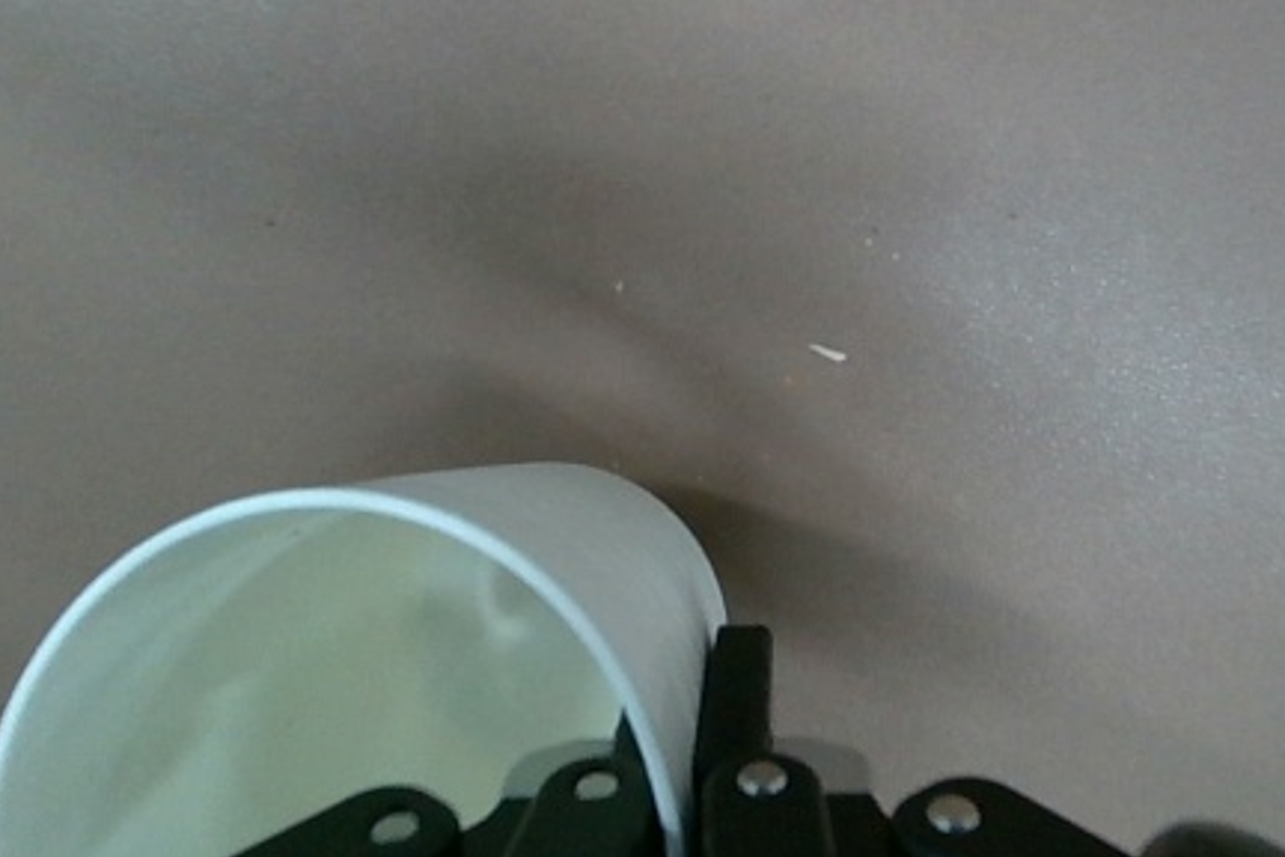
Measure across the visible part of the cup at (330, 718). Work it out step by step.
Real size ≈ 8.2 cm
Edges: (1, 724), (697, 712)
Size in the image = √((697 - 1)² + (724 - 712)²) = 696 px
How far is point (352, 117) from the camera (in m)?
0.206
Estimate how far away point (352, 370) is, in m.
0.206
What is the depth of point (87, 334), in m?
0.207
